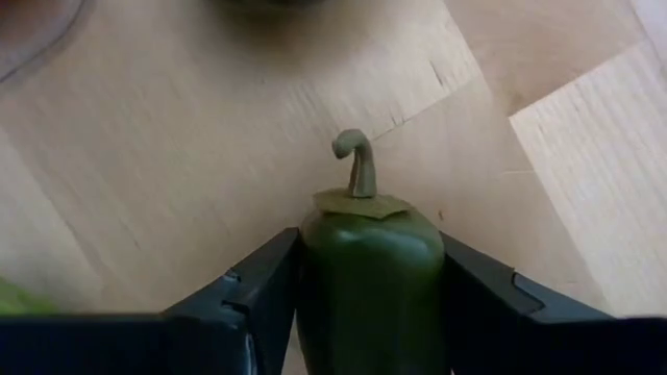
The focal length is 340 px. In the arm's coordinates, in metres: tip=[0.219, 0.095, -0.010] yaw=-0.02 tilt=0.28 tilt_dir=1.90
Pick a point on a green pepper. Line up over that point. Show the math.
Green pepper: at (371, 281)
Spot straight below the gripper: (364, 246)
Error right in the image ≈ 0.002 m
Error up in the image ≈ -0.001 m
Image right, in the arm's axes = (cos(yaw), sin(yaw)) = (cos(-0.02), sin(-0.02)) = (1.000, -0.020)
Image up, in the arm's axes = (-sin(yaw), cos(yaw)) = (0.020, 1.000)
Move = error right × image right + error up × image up = 0.002 × (1.000, -0.020) + (-0.001) × (0.020, 1.000) = (0.002, -0.001) m
New position = tip + move = (0.219, 0.095) + (0.002, -0.001) = (0.221, 0.094) m
Distance to move = √(0.002² + (-0.001)²) = 0.002 m
Lined up to begin with (within 0.02 m)? 0.002 < 0.02, so yes
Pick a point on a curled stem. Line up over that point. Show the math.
Curled stem: at (359, 161)
Spot straight below the gripper: (364, 246)
Error right in the image ≈ -0.002 m
Error up in the image ≈ 0.027 m
Image right, in the arm's axes = (cos(yaw), sin(yaw)) = (cos(-0.02), sin(-0.02)) = (1.000, -0.020)
Image up, in the arm's axes = (-sin(yaw), cos(yaw)) = (0.020, 1.000)
Move = error right × image right + error up × image up = -0.002 × (1.000, -0.020) + 0.027 × (0.020, 1.000) = (-0.001, 0.027) m
New position = tip + move = (0.219, 0.095) + (-0.001, 0.027) = (0.218, 0.122) m
Distance to move = √((-0.001)² + 0.027²) = 0.027 m
Lined up to begin with (within 0.02 m)? 0.027 ≥ 0.02, so no
